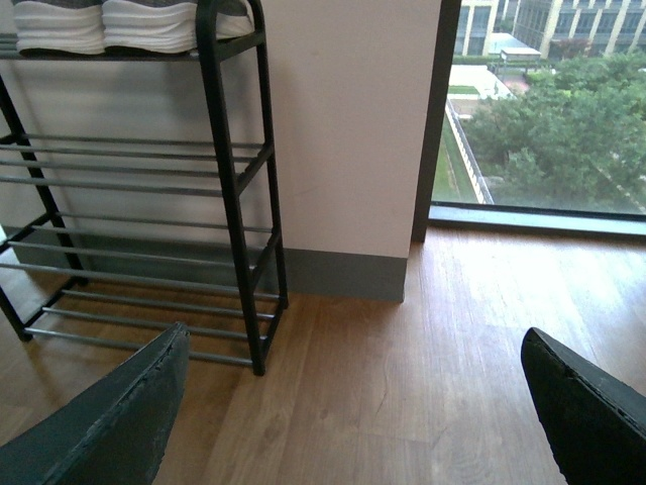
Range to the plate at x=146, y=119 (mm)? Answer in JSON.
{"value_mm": null}
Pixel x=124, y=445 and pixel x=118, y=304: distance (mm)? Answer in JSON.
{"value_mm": 935}
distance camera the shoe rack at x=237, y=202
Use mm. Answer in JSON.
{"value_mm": 548}
